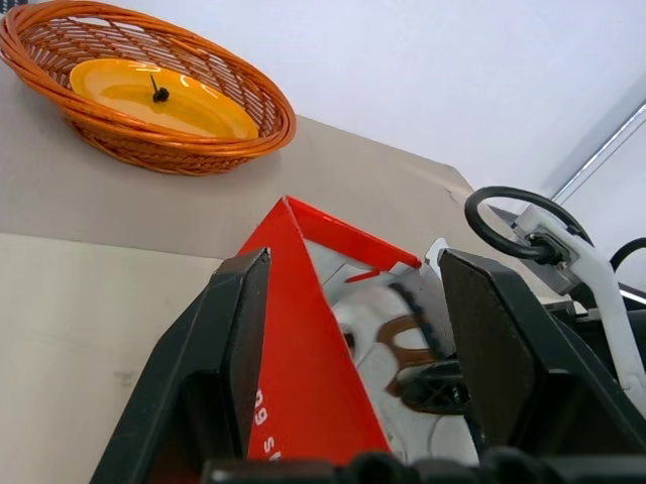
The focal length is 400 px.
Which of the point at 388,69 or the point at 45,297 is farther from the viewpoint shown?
the point at 388,69

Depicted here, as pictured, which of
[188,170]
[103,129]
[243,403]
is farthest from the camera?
[188,170]

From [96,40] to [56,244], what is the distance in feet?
0.809

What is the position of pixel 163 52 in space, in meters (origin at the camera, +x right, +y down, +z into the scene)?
(-0.178, -0.214, 0.441)

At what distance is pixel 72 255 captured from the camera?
0.266 m

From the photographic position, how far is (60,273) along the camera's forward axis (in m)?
0.252

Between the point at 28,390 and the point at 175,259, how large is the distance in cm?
12.9

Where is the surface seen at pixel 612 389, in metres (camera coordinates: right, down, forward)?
(0.045, 0.023, 0.061)

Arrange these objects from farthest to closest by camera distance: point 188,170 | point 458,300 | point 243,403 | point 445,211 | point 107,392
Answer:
1. point 445,211
2. point 188,170
3. point 107,392
4. point 458,300
5. point 243,403

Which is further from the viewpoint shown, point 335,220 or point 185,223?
point 185,223

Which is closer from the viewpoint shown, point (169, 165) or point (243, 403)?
point (243, 403)

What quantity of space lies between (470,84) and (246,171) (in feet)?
2.012

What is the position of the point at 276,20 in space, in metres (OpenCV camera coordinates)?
(-0.077, -0.375, 0.663)

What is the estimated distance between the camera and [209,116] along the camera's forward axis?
0.459 meters

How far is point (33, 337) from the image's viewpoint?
0.216 metres

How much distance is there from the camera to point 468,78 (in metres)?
0.831

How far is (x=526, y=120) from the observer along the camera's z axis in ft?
3.084

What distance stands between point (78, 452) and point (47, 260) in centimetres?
12.8

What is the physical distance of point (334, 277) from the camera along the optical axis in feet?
0.909

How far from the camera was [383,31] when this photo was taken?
28.50 inches

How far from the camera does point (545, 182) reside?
1092 millimetres

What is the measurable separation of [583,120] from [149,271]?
1100 millimetres

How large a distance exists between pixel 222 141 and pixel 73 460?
0.249m
